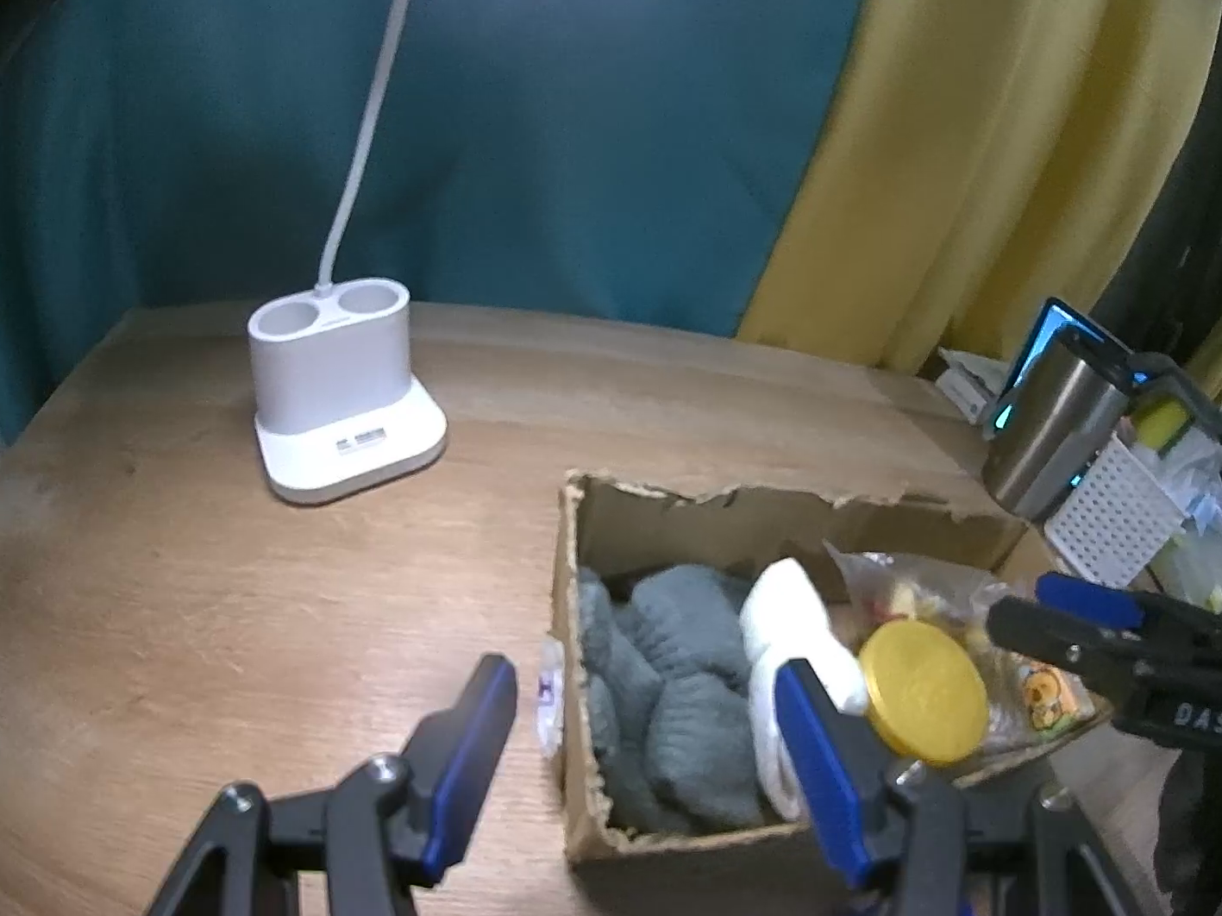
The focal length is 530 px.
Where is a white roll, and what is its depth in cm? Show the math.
Position in the image: (785, 605)
Opposite edges: (741, 621), (817, 593)
Span in pixels = √((817 - 741)² + (621 - 593)²) = 81 px
True span ≈ 3.0 cm
Distance from the camera = focal length · true span / span in pixels = 530 · 3.0 / 81 = 19.6 cm
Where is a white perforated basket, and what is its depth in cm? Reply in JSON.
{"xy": [1097, 536], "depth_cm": 32.2}
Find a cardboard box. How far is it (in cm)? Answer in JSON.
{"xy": [617, 528], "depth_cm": 19.5}
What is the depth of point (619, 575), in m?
0.211
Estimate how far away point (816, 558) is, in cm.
22.8
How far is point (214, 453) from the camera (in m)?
0.228
